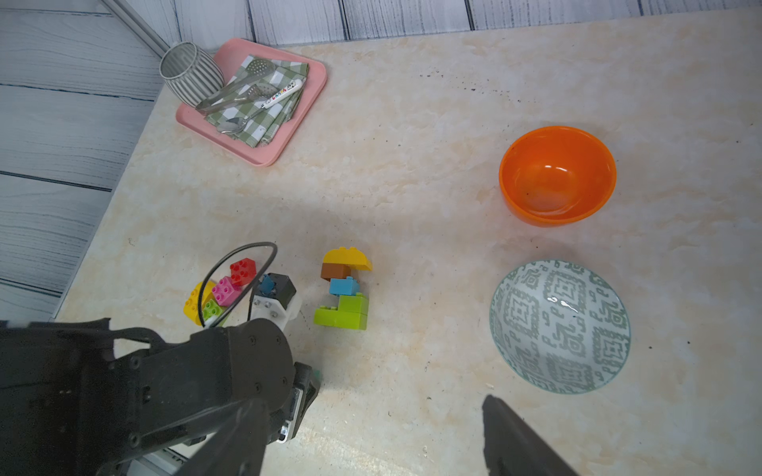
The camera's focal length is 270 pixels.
Q1. You're looking through the wrist camera. How would you move to aim straight at the orange bowl at (557, 177) in cm?
A1. It needs 21.1 centimeters to the right and 2.2 centimeters up.

Q2. The gripper must shift which way to line up with the green-patterned bowl at (560, 326), left or right?
A2. For the green-patterned bowl at (560, 326), it's right.

Q3. would 30 centimeters of forward travel leave the gripper short of the green-patterned bowl at (560, 326)
Reply YES or NO.
A3. NO

